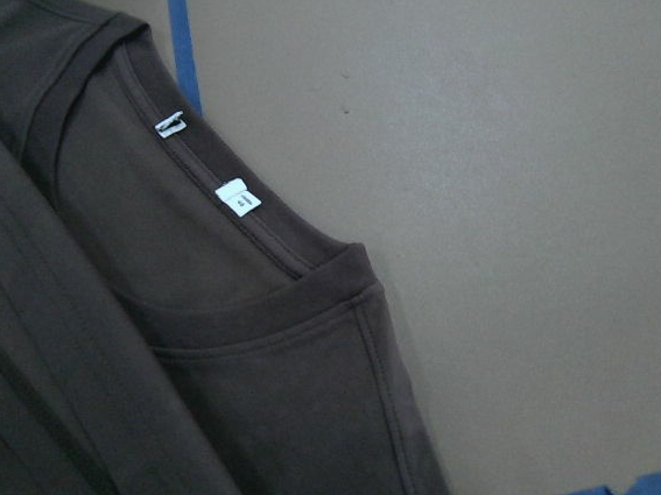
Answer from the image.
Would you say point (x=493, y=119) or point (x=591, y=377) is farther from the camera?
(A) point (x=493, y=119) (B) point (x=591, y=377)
(A)
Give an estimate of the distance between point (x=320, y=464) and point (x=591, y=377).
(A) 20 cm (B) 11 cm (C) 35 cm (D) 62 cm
(B)
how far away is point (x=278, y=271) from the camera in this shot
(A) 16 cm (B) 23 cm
(B)
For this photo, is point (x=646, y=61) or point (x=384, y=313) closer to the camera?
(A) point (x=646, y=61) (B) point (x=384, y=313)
(B)
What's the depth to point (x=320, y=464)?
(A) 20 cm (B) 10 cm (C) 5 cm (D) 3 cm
(A)
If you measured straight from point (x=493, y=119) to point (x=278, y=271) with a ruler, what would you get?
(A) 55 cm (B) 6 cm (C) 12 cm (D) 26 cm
(C)
